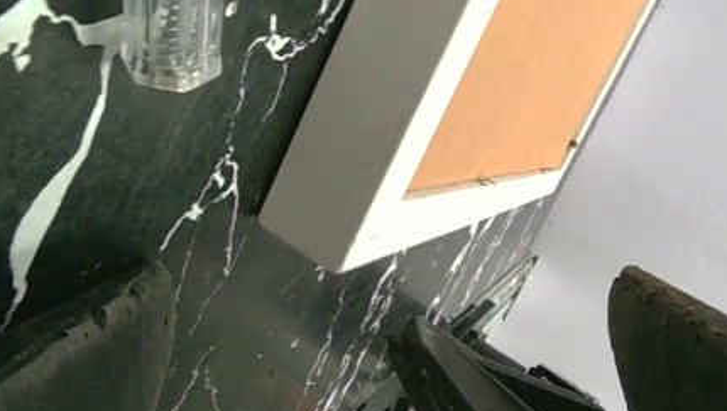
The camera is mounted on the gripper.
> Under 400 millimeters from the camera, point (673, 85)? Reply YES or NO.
NO
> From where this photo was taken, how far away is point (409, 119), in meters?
0.168 meters, roughly.
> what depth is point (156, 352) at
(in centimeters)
The camera is 13.9 centimeters from point (156, 352).
